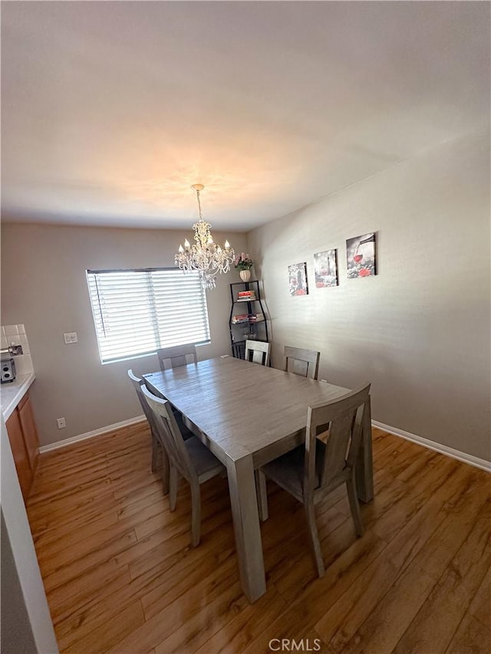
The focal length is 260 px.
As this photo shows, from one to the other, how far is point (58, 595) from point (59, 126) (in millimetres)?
2474

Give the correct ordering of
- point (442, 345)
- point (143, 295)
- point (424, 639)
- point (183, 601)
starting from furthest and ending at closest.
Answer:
point (143, 295) → point (442, 345) → point (183, 601) → point (424, 639)

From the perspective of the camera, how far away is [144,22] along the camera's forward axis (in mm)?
876

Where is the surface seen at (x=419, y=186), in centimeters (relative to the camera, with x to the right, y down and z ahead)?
(141, -114, 208)

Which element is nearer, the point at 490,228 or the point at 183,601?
the point at 183,601

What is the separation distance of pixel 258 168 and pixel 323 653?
2.75 metres

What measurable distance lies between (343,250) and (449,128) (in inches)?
45.8

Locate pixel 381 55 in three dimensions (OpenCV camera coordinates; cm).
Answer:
(58, -117, 110)

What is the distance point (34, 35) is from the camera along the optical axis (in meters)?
0.88

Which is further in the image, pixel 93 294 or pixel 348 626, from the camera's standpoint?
pixel 93 294

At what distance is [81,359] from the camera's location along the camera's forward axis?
2984mm

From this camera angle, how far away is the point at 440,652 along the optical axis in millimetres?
1029

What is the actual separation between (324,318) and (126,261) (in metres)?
2.55

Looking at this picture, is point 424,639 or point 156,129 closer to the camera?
point 424,639

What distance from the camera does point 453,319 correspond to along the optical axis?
2.02 metres

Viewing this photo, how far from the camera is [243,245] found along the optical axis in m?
4.10

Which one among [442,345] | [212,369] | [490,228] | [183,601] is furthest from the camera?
[212,369]

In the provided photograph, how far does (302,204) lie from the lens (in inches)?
117

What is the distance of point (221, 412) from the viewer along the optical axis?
1643 millimetres

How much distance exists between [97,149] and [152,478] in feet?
8.15

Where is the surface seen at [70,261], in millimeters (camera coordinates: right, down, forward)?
(-1981, -746, 2896)

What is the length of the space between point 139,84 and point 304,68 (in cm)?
73

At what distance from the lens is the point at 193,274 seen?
3.74 meters
